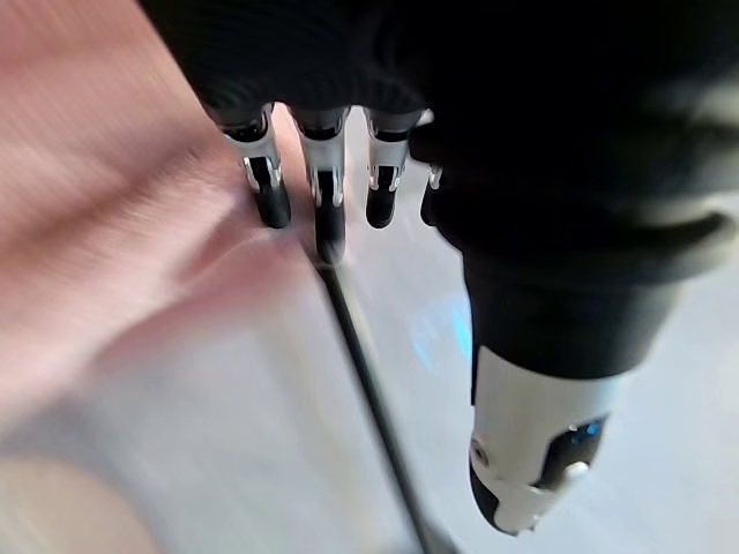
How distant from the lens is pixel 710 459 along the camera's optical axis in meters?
0.323

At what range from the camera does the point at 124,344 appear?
21.1 centimetres

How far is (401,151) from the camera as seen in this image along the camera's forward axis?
0.137m

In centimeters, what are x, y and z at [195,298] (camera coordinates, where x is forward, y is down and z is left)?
(21.6, 0.0, 10.8)

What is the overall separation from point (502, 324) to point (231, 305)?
0.623 feet

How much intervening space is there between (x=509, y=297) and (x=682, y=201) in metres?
0.026

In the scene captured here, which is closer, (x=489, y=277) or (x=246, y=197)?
(x=489, y=277)

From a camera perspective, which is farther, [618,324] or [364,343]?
[364,343]

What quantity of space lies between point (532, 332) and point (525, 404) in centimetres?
3.8

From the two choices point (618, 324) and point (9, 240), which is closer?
point (618, 324)

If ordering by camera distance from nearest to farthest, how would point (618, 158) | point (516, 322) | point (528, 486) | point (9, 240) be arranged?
point (618, 158) → point (516, 322) → point (528, 486) → point (9, 240)

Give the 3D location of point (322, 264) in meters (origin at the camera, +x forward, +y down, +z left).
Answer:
(0.228, -0.021, 0.035)

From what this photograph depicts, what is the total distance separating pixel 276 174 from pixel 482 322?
12.6cm

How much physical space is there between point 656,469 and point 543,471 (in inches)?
11.36

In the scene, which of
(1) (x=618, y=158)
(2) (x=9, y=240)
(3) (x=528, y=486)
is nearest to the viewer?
(1) (x=618, y=158)

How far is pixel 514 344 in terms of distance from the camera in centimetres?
6.9

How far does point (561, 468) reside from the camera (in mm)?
111

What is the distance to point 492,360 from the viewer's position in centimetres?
7.9

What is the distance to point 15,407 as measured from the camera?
20.4 centimetres

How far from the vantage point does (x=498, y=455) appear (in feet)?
0.360

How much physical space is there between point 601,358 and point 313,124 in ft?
0.361

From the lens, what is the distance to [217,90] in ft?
0.216

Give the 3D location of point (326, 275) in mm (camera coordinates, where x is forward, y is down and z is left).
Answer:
(229, -15, 33)
